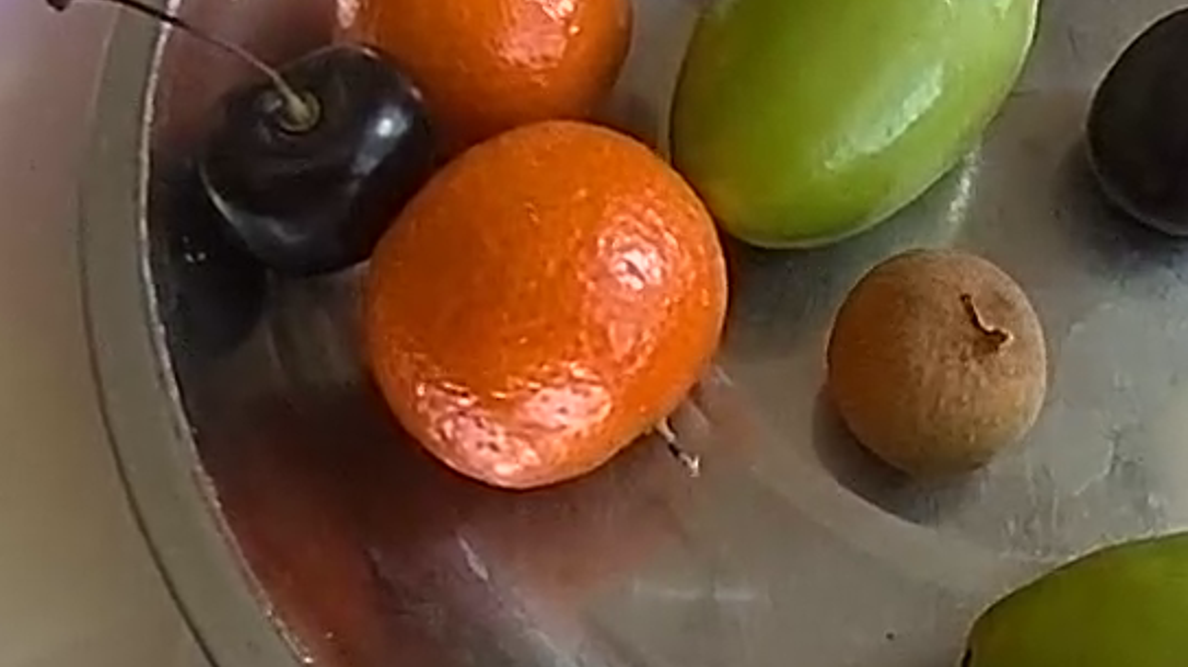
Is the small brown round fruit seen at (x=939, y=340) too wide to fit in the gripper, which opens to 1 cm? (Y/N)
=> Y
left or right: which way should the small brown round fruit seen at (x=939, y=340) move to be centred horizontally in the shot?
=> Left
